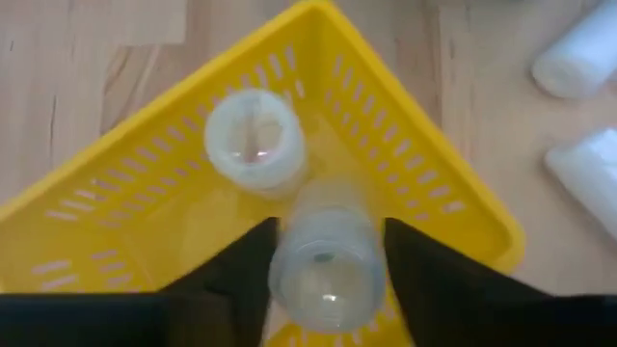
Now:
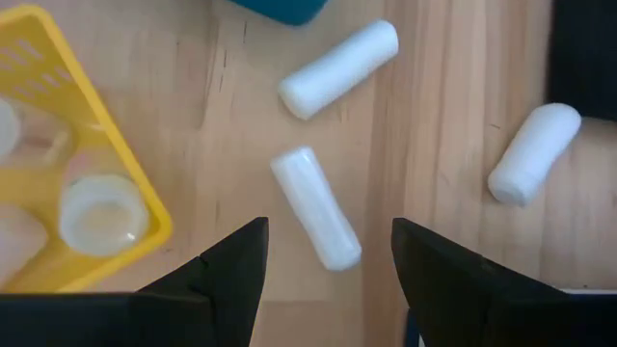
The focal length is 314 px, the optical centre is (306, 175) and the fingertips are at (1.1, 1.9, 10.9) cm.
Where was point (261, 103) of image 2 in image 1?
[508, 90]
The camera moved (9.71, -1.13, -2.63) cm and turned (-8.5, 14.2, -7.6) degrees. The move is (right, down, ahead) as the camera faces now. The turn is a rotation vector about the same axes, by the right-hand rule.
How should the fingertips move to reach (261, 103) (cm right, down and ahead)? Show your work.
In image 1: (508, 90)
Lens distortion: small
With the camera's turn undone = (508, 90) rotated by (8.5, -14.2, 7.6) degrees = (429, 72)
Parallax in x = 429 - 261 = 168 px
Pixels from centre = 429 - 306 = 123 px
Depth = (focal length * move right - pixels from centre * move ahead) / parallax = (314 * 9.71 - 123 * (-2.63)) / 168 = (3048.94 - (-323.49)) / 168 = 3372.43 / 168 = 20.1 cm
Right of the camera = (x - centre x) * depth / focal length = (261 - 306) * 20.1 / 314 = -2.9 cm
Down from the camera = (y - centre y) * depth / focal length = (103 - 175) * 20.1 / 314 = -4.6 cm
From the fingertips = (right, down, depth) - fingertips = (-2.9, -4.6, 20.1) - (1.1, 1.9, 10.9) = (-4.0, -6.5, 9.2) cm
Between the fingers? no
